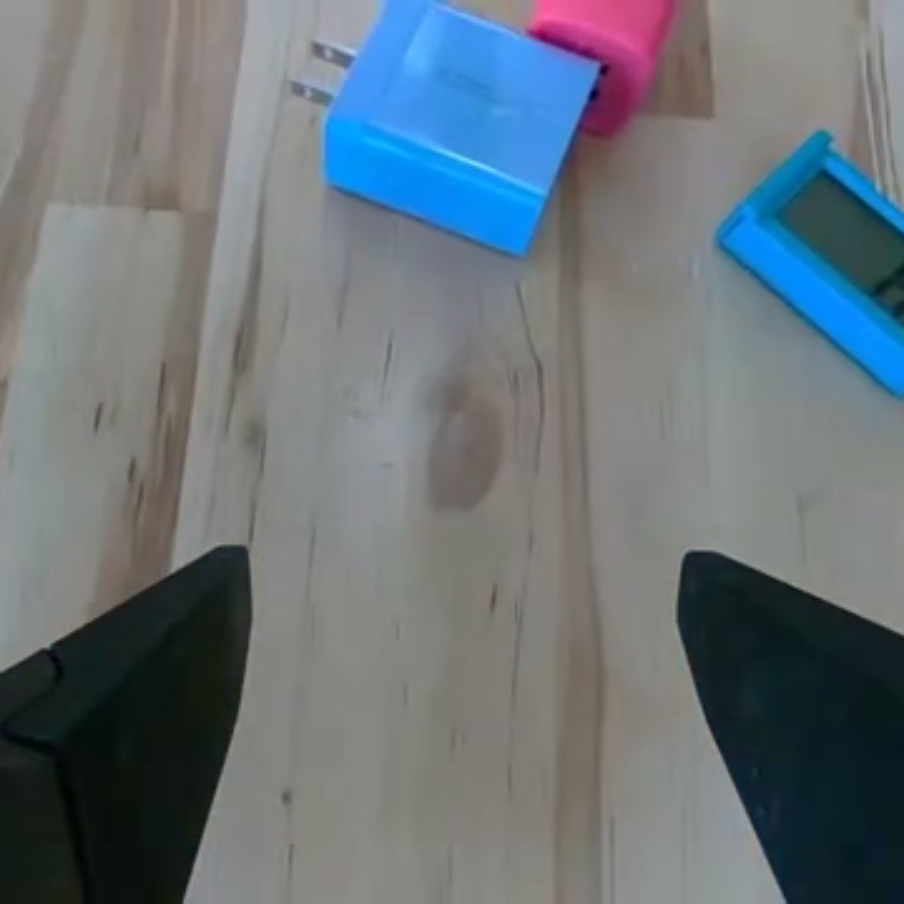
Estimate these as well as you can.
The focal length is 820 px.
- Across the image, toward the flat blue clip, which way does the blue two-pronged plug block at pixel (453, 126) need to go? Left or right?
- right
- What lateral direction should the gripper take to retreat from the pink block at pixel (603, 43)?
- left
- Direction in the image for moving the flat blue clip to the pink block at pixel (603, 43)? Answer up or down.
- up
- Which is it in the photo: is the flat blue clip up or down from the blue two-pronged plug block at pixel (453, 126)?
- down
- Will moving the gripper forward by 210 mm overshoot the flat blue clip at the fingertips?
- yes
